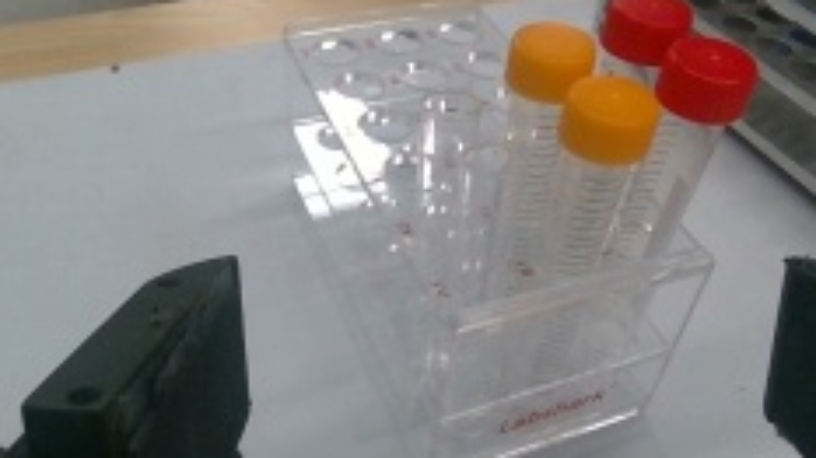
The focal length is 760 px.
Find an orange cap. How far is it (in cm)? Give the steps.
Pixel: (551, 50)
Opposite edges: (513, 52), (591, 72)
Apparent size = √((591 − 513)² + (72 − 52)²) = 81 px
Physical size ≈ 1.9 cm
Depth = focal length × physical size ÷ apparent size = 760 × 1.9 ÷ 81 = 17.8 cm
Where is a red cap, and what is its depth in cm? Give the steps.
Pixel: (705, 78)
Opposite edges: (662, 65), (748, 94)
Apparent size = √((748 − 662)² + (94 − 65)²) = 91 px
Physical size ≈ 2.0 cm
Depth = focal length × physical size ÷ apparent size = 760 × 2.0 ÷ 91 = 16.7 cm
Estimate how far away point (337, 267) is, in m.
0.29
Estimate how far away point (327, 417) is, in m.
0.25
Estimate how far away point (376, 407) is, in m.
0.25
